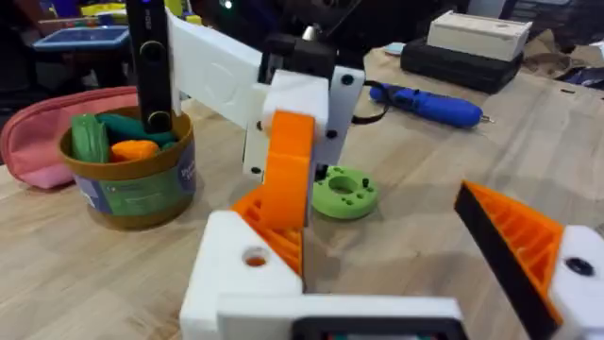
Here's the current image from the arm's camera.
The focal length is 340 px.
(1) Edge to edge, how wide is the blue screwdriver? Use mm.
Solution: About 43mm
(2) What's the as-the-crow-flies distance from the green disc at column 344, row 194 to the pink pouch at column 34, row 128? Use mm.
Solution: About 407mm
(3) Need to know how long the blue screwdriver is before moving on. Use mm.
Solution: About 228mm
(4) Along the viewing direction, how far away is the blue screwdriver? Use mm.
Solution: About 592mm
